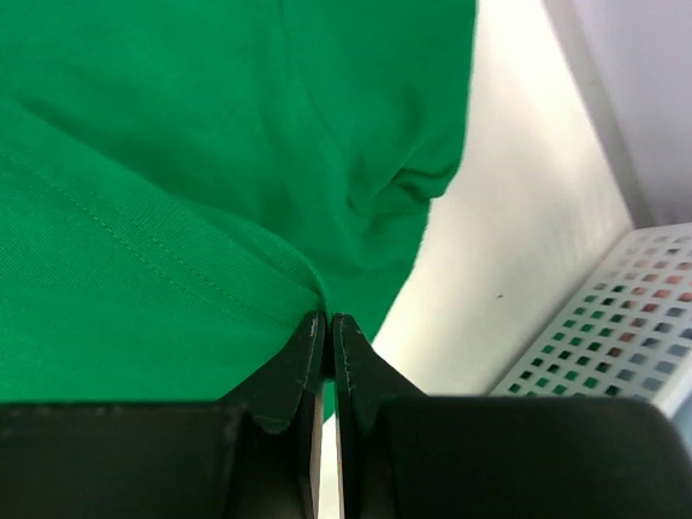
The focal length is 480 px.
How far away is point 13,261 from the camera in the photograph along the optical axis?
176mm

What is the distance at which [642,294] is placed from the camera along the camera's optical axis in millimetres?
270

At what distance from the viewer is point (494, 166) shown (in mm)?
267

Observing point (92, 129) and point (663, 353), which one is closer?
point (92, 129)

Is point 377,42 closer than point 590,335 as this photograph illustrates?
Yes

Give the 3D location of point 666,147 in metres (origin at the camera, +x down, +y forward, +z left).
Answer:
(-0.073, 0.312, -0.207)

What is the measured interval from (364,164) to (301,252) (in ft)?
0.17

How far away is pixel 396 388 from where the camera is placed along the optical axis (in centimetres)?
8.5

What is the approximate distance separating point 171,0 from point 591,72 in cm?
24.6

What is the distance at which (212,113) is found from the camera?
0.20 meters

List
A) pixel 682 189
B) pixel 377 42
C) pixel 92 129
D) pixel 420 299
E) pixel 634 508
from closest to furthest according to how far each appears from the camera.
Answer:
pixel 634 508 → pixel 92 129 → pixel 377 42 → pixel 420 299 → pixel 682 189

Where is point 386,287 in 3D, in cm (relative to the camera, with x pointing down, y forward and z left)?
(1.4, 24.5, -2.1)

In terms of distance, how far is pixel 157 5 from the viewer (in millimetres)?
184

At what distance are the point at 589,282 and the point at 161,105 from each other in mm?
274

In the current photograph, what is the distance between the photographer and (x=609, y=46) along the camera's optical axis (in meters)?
0.29

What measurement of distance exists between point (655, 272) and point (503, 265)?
0.08m

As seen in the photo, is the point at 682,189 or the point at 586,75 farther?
the point at 682,189

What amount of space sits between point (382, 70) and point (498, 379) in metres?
0.20

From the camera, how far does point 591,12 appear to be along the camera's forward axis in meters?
0.28

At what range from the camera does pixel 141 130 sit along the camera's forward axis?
195mm

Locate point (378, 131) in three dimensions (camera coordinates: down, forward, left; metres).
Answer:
(-0.061, 0.226, -0.015)

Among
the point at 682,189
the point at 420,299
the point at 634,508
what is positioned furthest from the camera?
the point at 682,189

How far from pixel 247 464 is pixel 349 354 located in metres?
0.07
